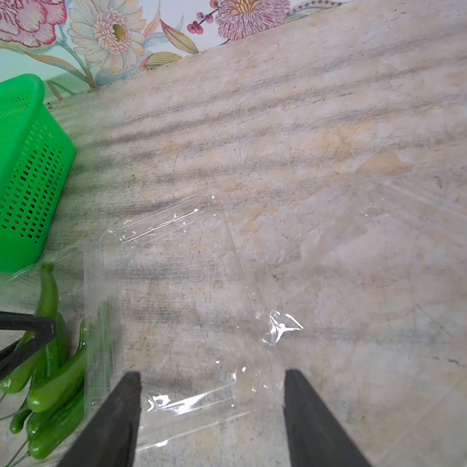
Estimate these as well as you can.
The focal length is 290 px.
<question>How far does the hand need to go straight ahead to be even with the opened pack @ (178, 266) in centimeters? Number only.</question>
<answer>18.9</answer>
<question>The opened pack @ (178, 266), left or right of the fingertips, and how much in centimeters? Number only. Count left as positive.</question>
<answer>+3.6</answer>
